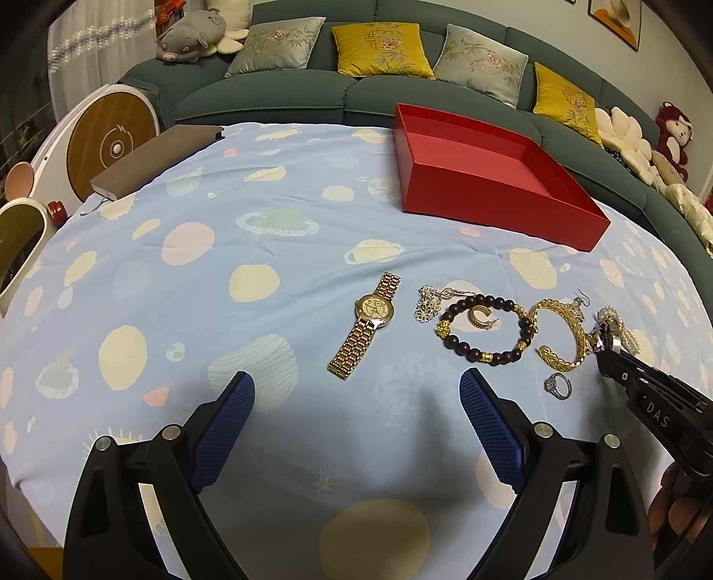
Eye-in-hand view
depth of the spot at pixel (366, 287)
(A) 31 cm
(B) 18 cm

(B) 18 cm

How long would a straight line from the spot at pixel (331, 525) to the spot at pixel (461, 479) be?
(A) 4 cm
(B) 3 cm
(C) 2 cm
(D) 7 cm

(D) 7 cm

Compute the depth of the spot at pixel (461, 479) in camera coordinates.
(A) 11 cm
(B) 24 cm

(A) 11 cm

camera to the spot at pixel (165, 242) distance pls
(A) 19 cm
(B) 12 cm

(A) 19 cm

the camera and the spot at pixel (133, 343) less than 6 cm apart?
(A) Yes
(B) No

(B) No

